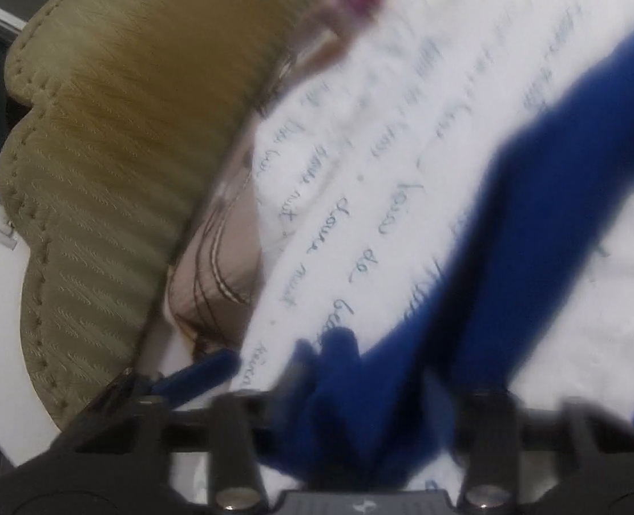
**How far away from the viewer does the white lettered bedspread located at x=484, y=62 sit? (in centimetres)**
about 25 centimetres

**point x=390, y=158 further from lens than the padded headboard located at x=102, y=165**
no

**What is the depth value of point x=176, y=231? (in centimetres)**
about 104 centimetres

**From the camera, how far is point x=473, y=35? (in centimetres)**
about 28 centimetres

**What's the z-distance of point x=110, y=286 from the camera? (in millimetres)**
about 906 millimetres

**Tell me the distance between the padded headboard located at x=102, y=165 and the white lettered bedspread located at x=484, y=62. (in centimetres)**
about 97 centimetres

